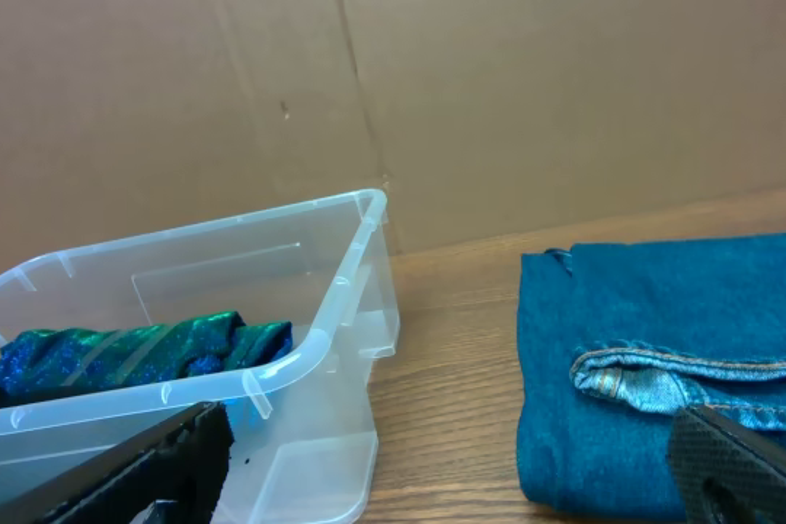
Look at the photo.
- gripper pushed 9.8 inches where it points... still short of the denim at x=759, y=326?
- no
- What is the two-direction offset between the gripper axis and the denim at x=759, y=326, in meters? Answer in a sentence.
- It's 0.203 meters right and 0.097 meters down in the gripper's frame.
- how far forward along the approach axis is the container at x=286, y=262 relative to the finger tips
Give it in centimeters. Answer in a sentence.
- Projected onto the approach axis, the distance from the fingertips to the container at x=286, y=262 comes to 36.0 centimeters.
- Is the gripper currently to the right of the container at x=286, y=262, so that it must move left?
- yes
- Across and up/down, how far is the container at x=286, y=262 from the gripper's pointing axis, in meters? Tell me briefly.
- Move the gripper 0.167 meters left and 0.129 meters down.
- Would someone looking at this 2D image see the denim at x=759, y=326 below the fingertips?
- No.
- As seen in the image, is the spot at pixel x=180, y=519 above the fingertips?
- No.
